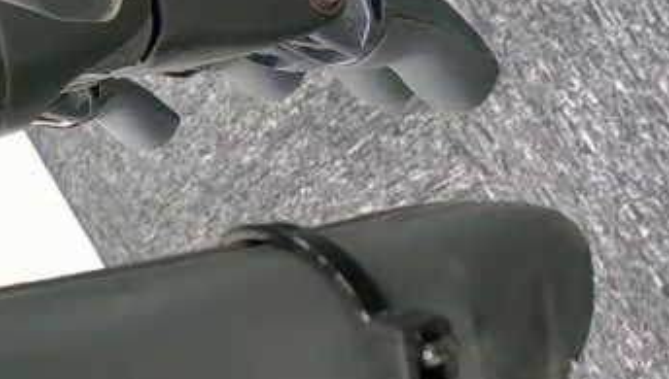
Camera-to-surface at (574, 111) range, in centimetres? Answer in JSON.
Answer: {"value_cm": 63}
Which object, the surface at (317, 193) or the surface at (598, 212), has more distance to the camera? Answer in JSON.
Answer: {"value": "surface at (317, 193)"}
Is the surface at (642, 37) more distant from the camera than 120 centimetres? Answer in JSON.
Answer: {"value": false}
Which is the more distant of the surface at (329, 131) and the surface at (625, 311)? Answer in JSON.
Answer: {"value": "surface at (329, 131)"}
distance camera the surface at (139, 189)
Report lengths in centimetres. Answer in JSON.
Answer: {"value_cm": 98}
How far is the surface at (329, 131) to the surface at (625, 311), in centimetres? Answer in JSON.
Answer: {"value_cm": 30}
